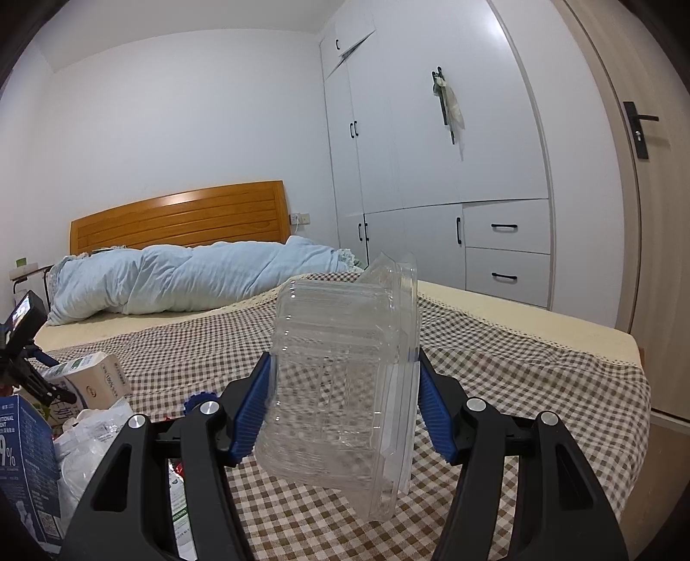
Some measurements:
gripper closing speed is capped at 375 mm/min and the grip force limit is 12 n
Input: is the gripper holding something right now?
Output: yes, it's gripping a clear plastic container.
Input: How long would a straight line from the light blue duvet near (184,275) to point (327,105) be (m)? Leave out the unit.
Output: 2.02
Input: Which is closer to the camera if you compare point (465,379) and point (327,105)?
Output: point (465,379)
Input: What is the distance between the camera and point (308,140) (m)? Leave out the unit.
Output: 1.99
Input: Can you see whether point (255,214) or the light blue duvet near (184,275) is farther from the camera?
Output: point (255,214)
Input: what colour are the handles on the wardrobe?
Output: black
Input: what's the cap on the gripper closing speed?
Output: 375 mm/min
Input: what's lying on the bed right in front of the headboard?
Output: a light blue duvet
